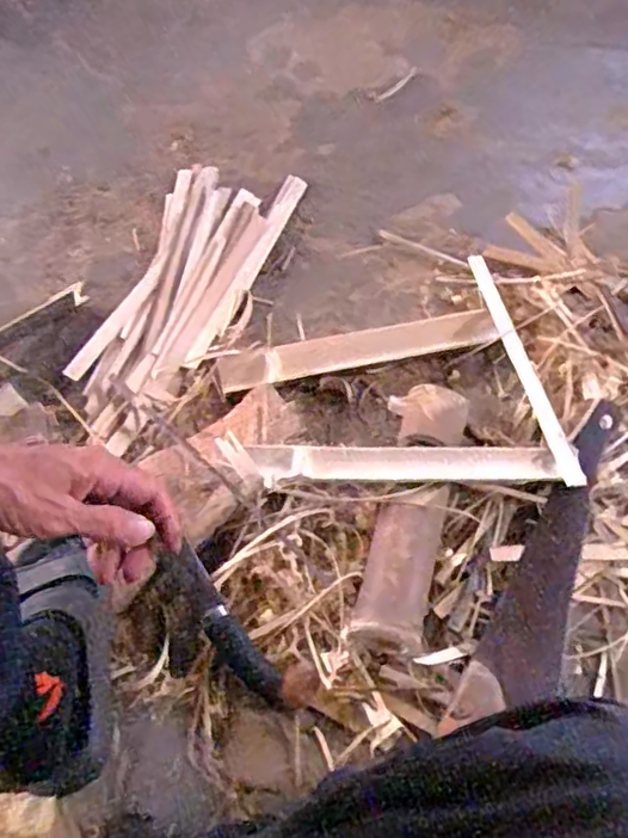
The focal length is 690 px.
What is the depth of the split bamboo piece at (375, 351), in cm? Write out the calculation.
Endpoints: (218, 376), (494, 323)
Physical span ≈ 37.2 cm
Span in the image = √((494 - 218)² + (376 - 323)²) = 281 px
Depth = focal length · physical span / span in the image = 690 · 37.2 / 281 = 91.3 cm
